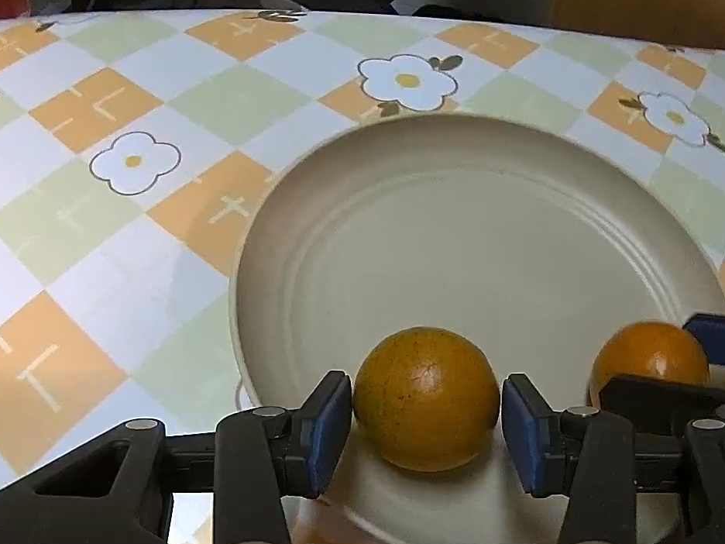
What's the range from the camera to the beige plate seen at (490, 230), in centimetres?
Depth: 25.0 centimetres.
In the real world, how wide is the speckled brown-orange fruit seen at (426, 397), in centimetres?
Roughly 3.8 centimetres.
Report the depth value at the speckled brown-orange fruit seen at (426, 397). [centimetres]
The speckled brown-orange fruit seen at (426, 397) sits about 14.5 centimetres away.
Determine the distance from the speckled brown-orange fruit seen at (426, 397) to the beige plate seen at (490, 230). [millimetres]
They're about 118 millimetres apart.
